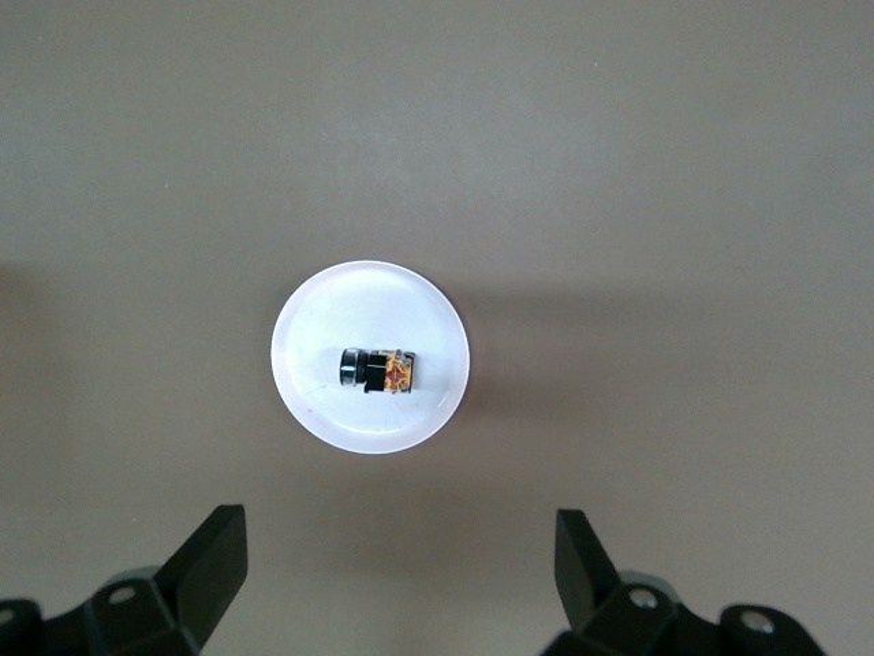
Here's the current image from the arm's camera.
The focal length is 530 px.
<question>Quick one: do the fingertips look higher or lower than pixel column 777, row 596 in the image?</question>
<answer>higher</answer>
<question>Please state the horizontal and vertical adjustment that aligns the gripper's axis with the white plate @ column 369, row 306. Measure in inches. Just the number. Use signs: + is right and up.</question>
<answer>(-2.0, 1.7)</answer>
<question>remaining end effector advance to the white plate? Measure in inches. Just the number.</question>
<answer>13.2</answer>
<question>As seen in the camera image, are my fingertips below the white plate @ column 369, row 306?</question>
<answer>yes</answer>
